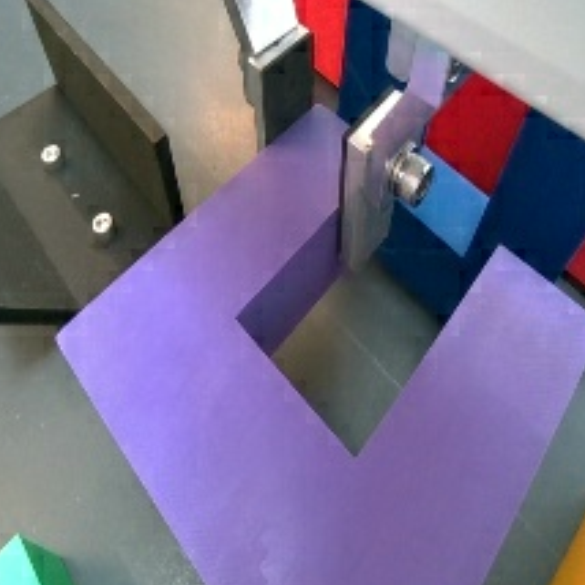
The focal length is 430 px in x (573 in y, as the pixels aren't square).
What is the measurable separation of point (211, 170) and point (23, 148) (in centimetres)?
10.3

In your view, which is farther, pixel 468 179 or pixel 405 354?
pixel 468 179

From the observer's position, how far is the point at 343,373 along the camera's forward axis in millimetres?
187

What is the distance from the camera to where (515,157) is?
5.33 inches

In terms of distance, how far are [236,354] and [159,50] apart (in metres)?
0.23

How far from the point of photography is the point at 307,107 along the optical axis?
6.24 inches

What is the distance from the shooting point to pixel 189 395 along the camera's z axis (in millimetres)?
108

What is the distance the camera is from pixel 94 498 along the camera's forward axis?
6.44 inches

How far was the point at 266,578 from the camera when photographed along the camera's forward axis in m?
0.09

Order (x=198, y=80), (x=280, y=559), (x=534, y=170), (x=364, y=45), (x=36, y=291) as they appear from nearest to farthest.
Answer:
(x=280, y=559)
(x=534, y=170)
(x=364, y=45)
(x=36, y=291)
(x=198, y=80)

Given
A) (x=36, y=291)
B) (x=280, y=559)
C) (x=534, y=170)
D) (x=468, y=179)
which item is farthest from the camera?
(x=468, y=179)

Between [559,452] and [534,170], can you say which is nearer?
[534,170]

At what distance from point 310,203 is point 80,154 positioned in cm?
15.7

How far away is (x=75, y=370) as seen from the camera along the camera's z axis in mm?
112

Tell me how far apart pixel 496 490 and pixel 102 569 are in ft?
0.44

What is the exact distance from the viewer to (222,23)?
11.75 inches

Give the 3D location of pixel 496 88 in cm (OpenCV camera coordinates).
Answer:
(9.3, -7.0, 19.2)

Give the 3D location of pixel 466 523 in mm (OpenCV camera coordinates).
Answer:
(38, 38, 93)

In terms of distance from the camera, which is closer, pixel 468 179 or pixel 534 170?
pixel 534 170

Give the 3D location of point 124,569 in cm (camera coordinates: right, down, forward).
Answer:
(-6.1, 7.5, 15.3)

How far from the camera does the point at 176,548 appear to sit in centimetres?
15.7

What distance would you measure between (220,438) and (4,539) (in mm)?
112

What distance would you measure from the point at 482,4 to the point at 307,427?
7.4 cm
